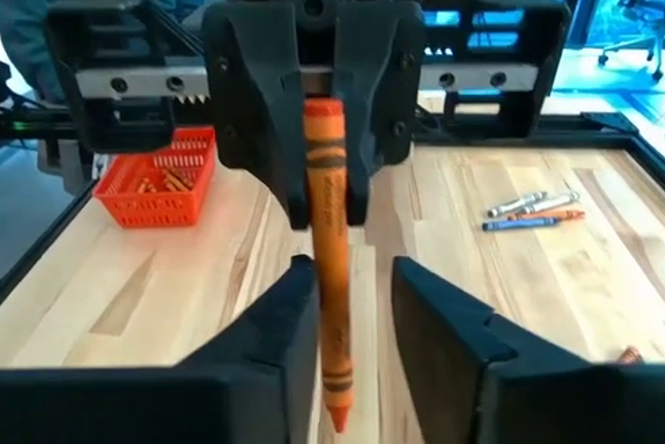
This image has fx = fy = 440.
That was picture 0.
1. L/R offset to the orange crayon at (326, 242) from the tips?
0.4 inches left
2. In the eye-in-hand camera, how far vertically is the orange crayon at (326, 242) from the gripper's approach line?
0.4 inches up
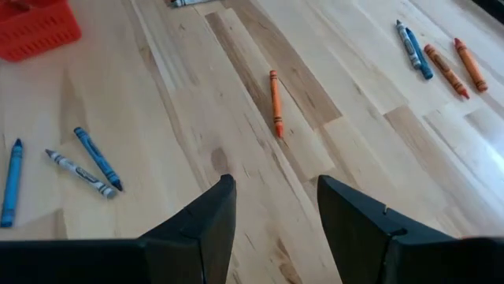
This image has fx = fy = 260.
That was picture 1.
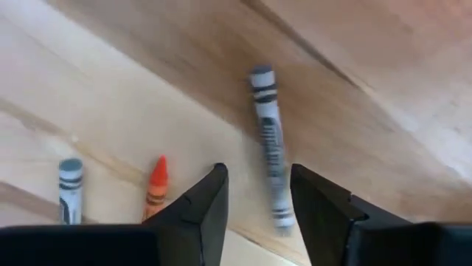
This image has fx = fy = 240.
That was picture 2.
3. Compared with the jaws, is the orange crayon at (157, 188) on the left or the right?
left
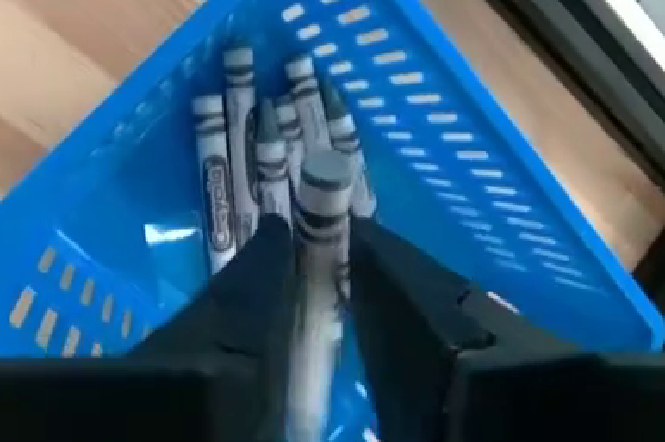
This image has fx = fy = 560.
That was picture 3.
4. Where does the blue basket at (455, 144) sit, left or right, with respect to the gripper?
right
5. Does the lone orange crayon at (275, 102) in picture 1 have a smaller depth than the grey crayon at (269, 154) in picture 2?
no
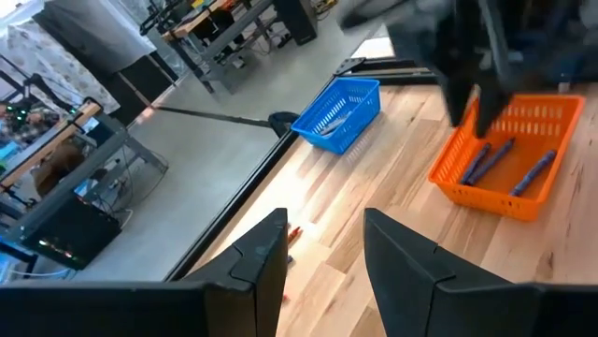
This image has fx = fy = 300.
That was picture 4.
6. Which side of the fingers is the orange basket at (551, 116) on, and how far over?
11.2 inches right
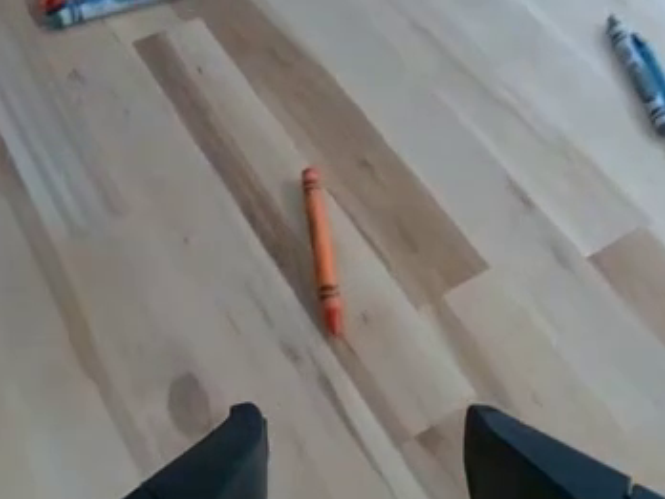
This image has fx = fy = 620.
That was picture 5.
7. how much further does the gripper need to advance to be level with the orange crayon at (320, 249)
around 7.5 inches
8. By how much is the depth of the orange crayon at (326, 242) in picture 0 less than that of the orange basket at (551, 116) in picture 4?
9.9 inches
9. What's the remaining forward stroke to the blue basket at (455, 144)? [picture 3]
around 1.8 inches
